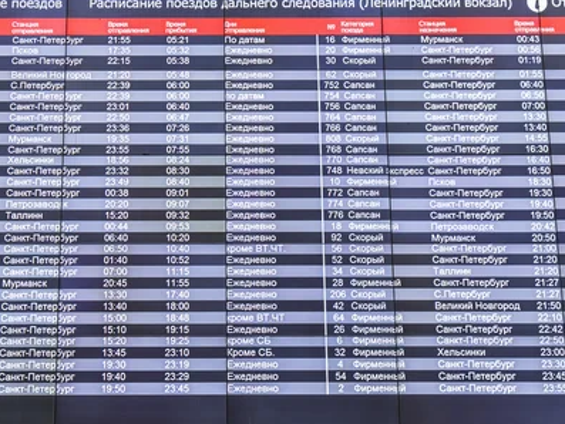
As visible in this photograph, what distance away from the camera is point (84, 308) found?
22.5 ft

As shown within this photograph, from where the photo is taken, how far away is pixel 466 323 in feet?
22.3

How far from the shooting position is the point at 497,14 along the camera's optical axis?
7416 mm

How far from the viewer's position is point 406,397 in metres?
6.68

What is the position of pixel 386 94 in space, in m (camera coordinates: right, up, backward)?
(0.67, 0.75, -7.23)

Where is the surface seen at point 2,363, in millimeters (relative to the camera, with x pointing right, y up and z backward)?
(-1677, -907, -6774)

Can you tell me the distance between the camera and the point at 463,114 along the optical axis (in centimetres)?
720

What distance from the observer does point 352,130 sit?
282 inches

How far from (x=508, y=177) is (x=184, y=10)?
2.38 meters

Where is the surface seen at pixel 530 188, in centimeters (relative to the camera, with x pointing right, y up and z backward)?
(156, 15, -705)

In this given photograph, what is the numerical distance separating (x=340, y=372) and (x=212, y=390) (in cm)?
77

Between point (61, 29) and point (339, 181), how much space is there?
209 cm

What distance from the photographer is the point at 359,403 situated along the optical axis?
666cm

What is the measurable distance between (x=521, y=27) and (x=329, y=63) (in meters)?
1.29

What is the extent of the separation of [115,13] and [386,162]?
80.3 inches

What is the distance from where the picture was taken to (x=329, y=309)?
6.83m

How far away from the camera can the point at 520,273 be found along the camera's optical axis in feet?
22.6

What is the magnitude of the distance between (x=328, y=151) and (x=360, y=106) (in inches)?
14.8
